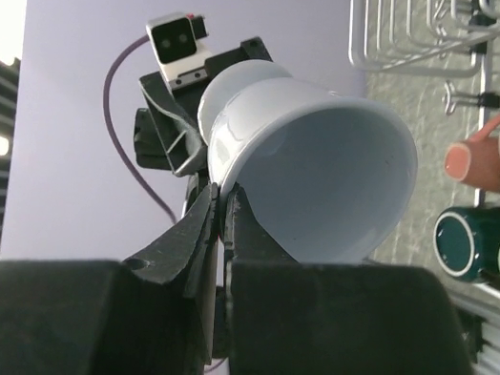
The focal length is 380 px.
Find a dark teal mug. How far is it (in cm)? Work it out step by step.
Location: (469, 234)
Edge pixels: (484, 208), (484, 270)
Size in the image = 270 − 208 = 62 px
Real size ≈ 6.6 cm
Depth = focal length × real size ÷ size in the image = 380 × 6.6 ÷ 62 = 40.5 cm
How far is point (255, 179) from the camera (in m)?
0.177
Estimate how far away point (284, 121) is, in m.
0.126
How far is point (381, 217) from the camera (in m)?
0.159
